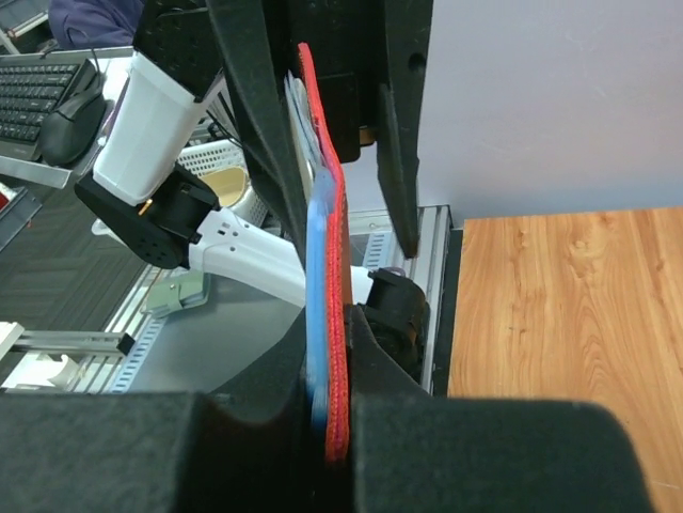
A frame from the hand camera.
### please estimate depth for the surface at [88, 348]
Roughly 77.7 cm.

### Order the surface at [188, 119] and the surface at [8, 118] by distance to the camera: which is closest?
The surface at [188, 119], it seems.

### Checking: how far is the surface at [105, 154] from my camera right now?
41.8 cm from the camera.

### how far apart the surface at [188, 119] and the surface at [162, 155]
Roughly 5.8 cm.

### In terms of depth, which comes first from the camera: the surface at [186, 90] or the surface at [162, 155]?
The surface at [186, 90] is closer to the camera.

